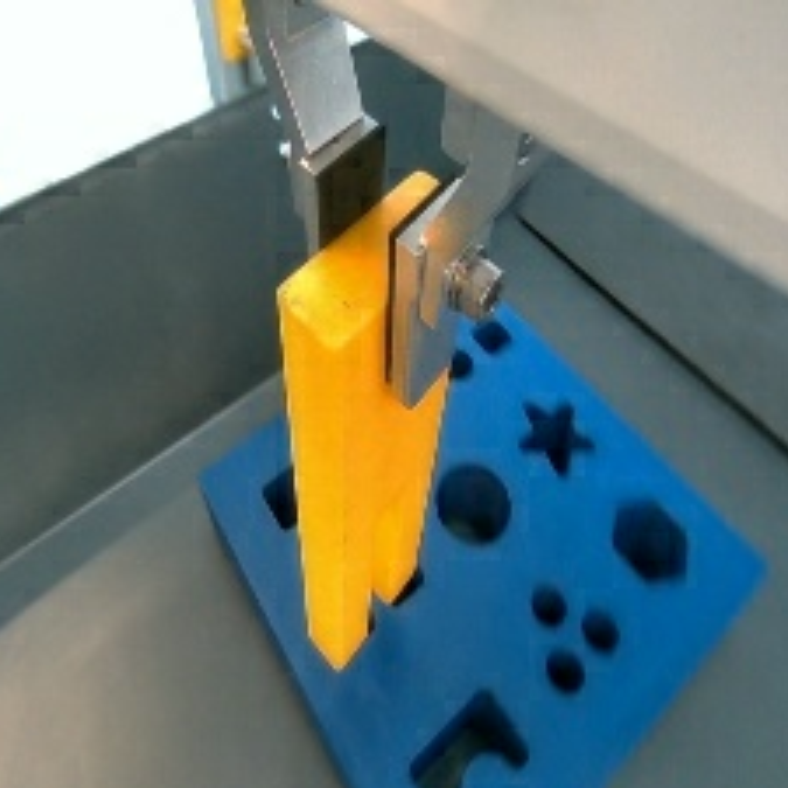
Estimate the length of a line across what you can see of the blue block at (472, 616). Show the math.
Actual span ≈ 23.5 cm
Edges: (308, 699), (703, 501)
Apparent span = √((703 − 308)² + (699 − 501)²) = 442 px
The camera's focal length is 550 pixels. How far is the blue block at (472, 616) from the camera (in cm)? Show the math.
Depth = focal length × actual span ÷ apparent span = 550 × 23.5 ÷ 442 = 29.2 cm
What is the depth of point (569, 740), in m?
0.252
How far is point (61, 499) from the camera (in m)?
0.368
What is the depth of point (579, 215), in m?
0.472
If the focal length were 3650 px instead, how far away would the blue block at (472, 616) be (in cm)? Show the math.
Depth = focal length × actual span ÷ apparent span = 3650 × 23.5 ÷ 442 = 194.1 cm
